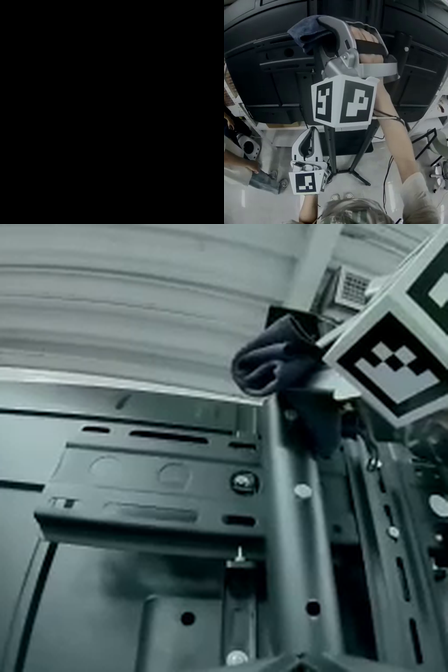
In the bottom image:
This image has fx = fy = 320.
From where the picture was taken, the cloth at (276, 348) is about 26cm away.
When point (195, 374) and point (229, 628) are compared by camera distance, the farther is point (195, 374).
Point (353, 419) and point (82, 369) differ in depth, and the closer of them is point (353, 419).
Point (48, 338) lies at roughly 193cm from the camera.
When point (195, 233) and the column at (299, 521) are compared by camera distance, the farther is point (195, 233).
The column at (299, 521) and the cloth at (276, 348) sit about 14cm from each other.
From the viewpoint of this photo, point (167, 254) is 154cm away.
